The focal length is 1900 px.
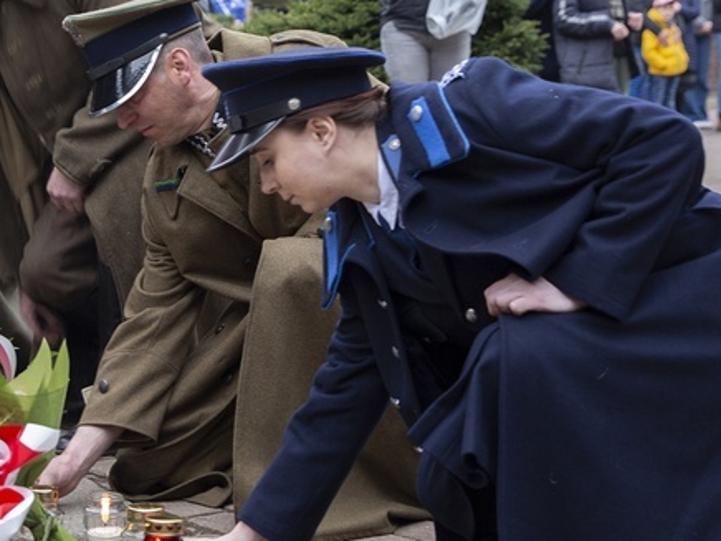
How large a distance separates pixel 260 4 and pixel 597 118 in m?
10.6

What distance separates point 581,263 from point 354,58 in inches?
22.8

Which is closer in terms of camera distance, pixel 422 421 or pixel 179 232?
pixel 422 421

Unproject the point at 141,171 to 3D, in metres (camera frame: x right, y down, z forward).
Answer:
(-0.66, -0.30, 5.68)

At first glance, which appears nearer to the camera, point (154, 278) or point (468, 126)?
point (468, 126)

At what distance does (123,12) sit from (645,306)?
172cm

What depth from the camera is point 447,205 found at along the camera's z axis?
12.1 ft

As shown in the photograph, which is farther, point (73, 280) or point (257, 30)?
point (257, 30)

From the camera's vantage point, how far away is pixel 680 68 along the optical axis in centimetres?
1744

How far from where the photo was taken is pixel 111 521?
4.58 metres

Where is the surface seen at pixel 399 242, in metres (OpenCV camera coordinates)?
(0.08, -0.06, 3.81)

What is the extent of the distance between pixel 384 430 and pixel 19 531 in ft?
3.84

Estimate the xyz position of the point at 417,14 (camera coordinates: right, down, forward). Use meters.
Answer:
(0.32, -1.46, 10.84)

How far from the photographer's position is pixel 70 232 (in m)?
5.91

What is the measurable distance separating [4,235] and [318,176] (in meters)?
2.79

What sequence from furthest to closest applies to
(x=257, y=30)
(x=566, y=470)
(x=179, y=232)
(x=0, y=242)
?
(x=257, y=30)
(x=0, y=242)
(x=179, y=232)
(x=566, y=470)

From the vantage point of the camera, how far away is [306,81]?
3.61 m

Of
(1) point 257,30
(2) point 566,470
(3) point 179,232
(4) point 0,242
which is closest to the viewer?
(2) point 566,470

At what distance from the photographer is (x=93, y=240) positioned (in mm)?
5947

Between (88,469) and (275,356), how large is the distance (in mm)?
564

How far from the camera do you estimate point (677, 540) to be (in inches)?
142

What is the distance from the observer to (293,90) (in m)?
3.61

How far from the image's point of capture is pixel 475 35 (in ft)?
35.9
